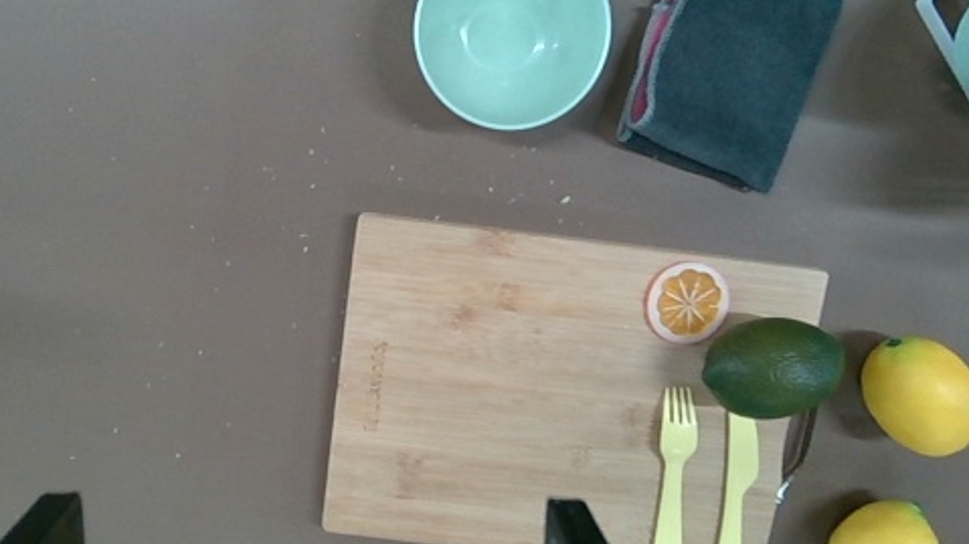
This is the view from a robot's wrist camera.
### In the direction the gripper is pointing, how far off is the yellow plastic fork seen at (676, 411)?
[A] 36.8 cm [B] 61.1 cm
A

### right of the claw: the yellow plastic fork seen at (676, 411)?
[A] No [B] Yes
B

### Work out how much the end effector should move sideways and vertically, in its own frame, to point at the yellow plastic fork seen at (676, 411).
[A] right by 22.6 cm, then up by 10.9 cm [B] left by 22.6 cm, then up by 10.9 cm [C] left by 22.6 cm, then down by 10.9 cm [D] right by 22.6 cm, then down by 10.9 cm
D

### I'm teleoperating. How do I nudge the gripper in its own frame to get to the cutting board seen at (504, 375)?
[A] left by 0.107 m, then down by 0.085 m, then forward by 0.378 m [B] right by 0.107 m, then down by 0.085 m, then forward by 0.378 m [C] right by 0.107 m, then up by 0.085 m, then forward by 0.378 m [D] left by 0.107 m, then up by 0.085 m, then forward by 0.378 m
B

